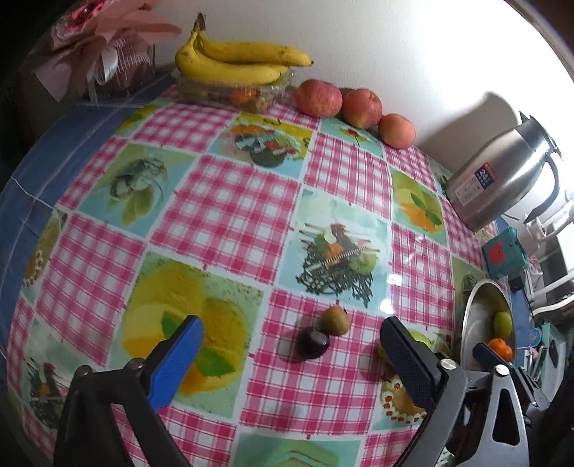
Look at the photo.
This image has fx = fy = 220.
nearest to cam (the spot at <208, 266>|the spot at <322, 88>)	spot at <208, 266>
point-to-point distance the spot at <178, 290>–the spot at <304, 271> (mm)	112
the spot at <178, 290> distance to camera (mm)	164
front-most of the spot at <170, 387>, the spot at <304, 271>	spot at <170, 387>
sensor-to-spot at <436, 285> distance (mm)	238
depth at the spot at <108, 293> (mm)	142
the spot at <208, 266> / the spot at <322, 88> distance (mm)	303
